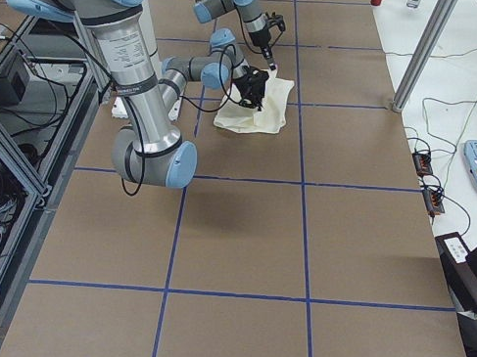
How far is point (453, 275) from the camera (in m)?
1.093
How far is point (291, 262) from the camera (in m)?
1.074
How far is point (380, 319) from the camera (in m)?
0.978
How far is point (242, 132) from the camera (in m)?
1.367
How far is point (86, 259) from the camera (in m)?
1.076
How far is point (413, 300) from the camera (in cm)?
100.6
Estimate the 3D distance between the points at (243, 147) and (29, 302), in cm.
82.8
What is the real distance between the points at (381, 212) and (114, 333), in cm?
88.0
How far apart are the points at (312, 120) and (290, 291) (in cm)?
69.7
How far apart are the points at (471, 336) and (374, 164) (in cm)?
59.6
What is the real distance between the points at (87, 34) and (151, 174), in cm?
70.8
